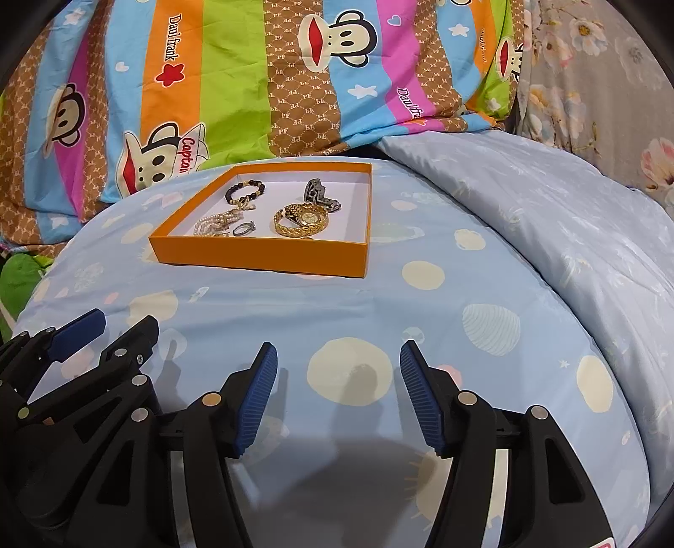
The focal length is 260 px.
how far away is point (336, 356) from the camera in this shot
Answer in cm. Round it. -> Point (336, 356) sits about 15 cm away.
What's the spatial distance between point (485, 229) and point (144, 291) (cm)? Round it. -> I get 36 cm.
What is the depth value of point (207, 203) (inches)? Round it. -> Maybe 12 in.
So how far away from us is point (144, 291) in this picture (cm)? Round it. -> About 19 cm from the camera.
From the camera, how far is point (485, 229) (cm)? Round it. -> 26 cm, roughly.
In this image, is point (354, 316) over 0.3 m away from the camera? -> No
